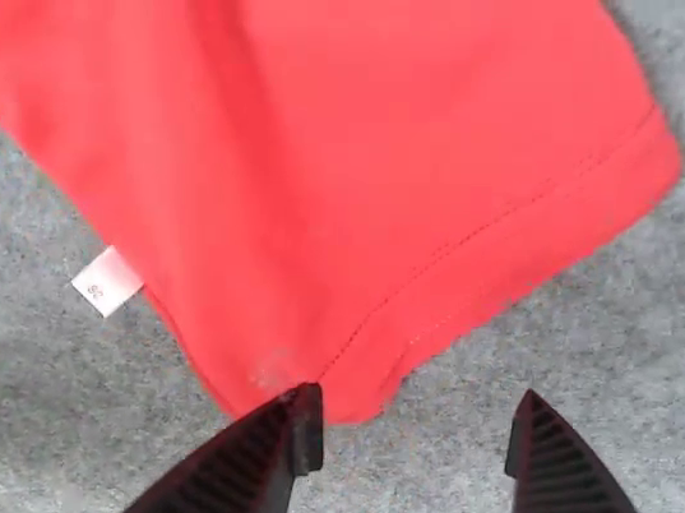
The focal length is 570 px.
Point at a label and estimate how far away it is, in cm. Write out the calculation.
Pixel: (105, 282)
Edges: (90, 264), (124, 303)
Size in the image = √((124 − 90)² + (303 − 264)²) = 52 px
True size ≈ 1.6 cm
Distance = focal length × true size ÷ size in the image = 570 × 1.6 ÷ 52 = 17.5 cm
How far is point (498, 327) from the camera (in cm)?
19.6
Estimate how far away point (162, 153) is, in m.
0.17
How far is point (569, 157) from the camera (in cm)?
16.4
